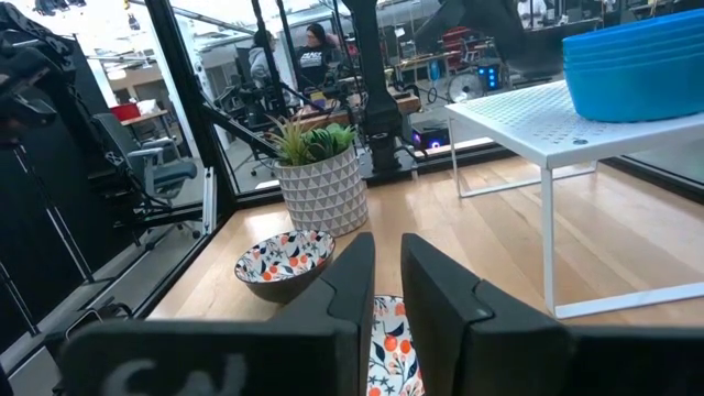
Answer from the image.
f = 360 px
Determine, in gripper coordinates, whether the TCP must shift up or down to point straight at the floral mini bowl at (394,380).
down
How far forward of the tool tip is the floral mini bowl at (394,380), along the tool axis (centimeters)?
12.0
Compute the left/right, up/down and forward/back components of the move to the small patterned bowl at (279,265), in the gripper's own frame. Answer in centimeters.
10.9 to the left, 19.3 down, 32.0 forward
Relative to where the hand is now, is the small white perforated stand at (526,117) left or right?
right
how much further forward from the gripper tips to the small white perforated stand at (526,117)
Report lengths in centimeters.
30.8
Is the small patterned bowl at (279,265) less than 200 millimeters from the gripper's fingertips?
no
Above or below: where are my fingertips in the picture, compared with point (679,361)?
above
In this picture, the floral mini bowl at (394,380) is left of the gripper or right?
right
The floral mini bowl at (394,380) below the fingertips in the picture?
yes
